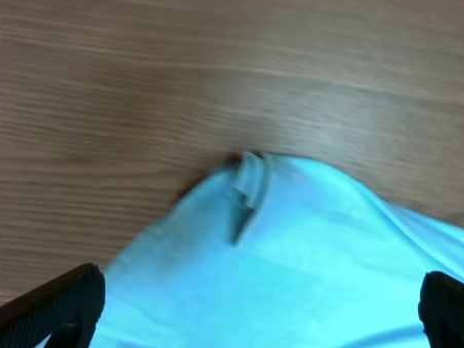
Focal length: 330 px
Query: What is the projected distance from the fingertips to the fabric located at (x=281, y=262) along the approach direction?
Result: 15.1 centimetres
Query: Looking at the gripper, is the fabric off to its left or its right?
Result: right
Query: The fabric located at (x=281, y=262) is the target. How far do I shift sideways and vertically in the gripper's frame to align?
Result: 1.6 centimetres to the right, 13.1 centimetres down
